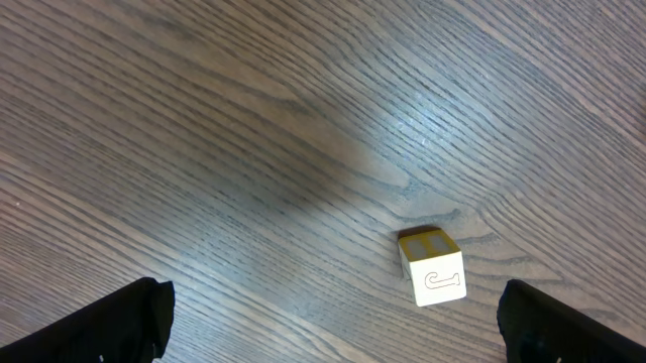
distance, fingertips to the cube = 11.0 cm.
